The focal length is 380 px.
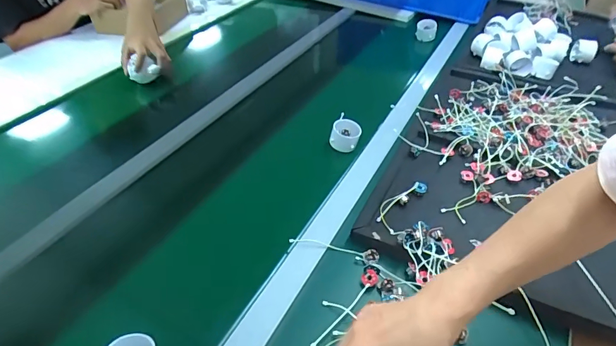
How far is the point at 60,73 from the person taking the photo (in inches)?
43.01

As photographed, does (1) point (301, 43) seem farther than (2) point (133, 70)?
Yes

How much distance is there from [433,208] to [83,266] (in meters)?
1.00

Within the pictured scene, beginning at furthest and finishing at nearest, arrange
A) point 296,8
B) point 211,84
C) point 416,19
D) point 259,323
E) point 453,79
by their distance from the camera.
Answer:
1. point 296,8
2. point 416,19
3. point 211,84
4. point 453,79
5. point 259,323

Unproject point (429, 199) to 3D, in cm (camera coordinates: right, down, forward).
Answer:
(18.3, 4.0, 58.0)

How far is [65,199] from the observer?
93.2cm

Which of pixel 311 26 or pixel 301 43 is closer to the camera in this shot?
pixel 301 43

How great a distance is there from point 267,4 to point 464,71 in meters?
0.82

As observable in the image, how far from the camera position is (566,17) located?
113.1 centimetres

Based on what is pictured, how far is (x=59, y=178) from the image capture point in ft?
2.99

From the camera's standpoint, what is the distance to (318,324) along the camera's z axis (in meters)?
0.45

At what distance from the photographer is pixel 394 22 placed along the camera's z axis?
1246 mm

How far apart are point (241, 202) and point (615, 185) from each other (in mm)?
556

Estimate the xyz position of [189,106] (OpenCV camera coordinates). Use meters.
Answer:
(-0.297, -0.167, 0.963)

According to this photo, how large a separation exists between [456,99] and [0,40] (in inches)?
50.75

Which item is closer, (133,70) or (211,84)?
(133,70)

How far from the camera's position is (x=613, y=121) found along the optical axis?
73.5 centimetres

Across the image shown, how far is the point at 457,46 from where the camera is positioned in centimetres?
103.5

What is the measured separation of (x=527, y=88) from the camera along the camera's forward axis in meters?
0.80

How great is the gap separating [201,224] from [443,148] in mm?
438

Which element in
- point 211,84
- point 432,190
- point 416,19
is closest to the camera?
point 432,190

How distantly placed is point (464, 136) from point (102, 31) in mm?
1097

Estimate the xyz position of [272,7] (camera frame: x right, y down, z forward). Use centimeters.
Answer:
(-13.1, -60.4, 140.4)
